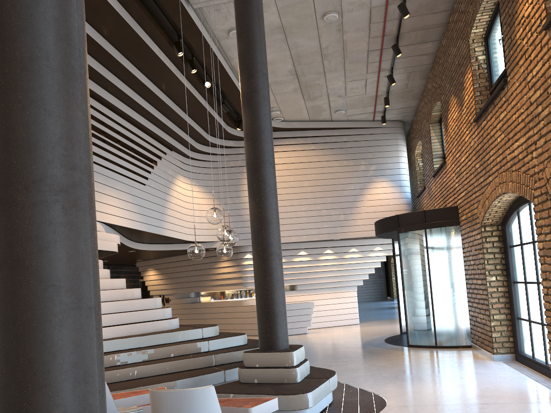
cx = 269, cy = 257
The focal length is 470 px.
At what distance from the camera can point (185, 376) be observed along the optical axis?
6.39 m

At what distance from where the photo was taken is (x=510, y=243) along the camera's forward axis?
24.8ft

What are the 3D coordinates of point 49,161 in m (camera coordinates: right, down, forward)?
(-0.72, -0.31, 1.54)

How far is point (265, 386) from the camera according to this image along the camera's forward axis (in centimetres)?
542

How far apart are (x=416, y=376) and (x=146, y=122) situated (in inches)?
304

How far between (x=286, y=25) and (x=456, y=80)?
10.6 ft

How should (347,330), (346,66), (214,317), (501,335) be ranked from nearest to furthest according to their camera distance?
(501,335)
(346,66)
(347,330)
(214,317)

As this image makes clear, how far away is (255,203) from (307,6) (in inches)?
166

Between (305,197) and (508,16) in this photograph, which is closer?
(508,16)

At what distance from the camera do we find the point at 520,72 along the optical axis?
18.2 ft

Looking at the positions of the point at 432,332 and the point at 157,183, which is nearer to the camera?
the point at 432,332

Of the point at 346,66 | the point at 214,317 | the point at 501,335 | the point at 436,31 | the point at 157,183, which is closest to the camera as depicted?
the point at 501,335

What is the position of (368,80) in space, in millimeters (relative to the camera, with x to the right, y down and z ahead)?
(2328, -4190, 11231)

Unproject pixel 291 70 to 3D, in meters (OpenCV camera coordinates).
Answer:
(0.47, -4.10, 10.36)

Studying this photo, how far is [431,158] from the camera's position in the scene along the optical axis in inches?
464

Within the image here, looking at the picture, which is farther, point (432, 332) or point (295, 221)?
point (295, 221)

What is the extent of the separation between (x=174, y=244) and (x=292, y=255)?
357 cm

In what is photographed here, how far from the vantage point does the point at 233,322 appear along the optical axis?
48.8ft

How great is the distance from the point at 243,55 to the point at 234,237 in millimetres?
2760

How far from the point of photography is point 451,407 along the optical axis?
17.3ft

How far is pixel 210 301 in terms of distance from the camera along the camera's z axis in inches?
625

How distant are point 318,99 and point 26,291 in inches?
457

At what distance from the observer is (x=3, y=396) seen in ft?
4.82
